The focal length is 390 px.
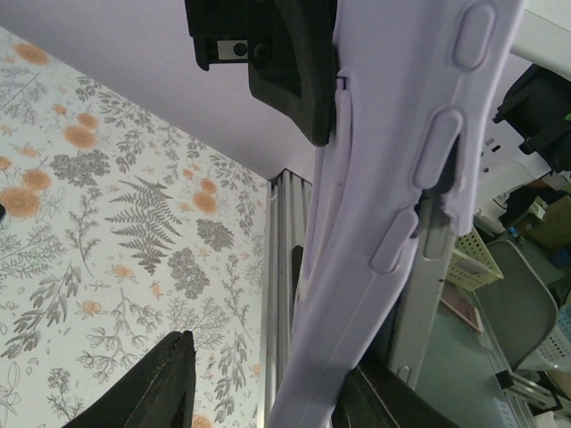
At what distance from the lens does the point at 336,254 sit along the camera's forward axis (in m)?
0.067

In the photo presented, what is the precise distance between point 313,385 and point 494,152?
1.293 ft

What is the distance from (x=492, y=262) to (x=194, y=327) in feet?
2.583

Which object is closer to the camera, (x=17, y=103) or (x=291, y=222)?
(x=17, y=103)

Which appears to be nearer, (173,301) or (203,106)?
(173,301)

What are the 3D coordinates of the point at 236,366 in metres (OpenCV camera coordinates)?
(-0.056, 0.174, 0.437)

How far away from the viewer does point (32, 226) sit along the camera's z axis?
15.06 inches

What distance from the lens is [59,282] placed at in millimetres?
366

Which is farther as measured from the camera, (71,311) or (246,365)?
(246,365)

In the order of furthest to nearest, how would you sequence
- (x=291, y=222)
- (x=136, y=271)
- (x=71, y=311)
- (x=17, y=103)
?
(x=291, y=222) → (x=17, y=103) → (x=136, y=271) → (x=71, y=311)

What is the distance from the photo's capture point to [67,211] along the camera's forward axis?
42.0cm

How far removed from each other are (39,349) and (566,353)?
52.28 inches

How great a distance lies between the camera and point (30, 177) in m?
0.416

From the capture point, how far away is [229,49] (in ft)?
0.541

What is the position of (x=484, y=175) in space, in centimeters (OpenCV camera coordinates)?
(20.0, -3.9, 40.6)

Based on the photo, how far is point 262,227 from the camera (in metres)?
0.634

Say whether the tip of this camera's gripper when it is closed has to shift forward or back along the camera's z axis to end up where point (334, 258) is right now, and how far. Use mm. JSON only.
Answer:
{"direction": "back", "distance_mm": 27}

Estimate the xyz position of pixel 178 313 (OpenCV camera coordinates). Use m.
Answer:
(-0.122, 0.113, 0.432)

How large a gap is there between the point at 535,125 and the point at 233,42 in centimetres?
34.0

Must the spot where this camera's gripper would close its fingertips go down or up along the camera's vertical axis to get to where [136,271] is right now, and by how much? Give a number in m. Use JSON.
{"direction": "down", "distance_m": 0.032}

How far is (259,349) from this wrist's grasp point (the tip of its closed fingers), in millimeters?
401

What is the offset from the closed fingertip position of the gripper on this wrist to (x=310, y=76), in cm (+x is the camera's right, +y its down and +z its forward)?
(1.2, -6.9, 0.3)

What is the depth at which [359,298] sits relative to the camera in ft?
0.223

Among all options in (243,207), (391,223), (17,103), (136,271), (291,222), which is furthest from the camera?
(291,222)

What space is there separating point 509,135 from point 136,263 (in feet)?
1.372

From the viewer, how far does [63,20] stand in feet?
1.923

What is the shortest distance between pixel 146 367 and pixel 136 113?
61.5cm
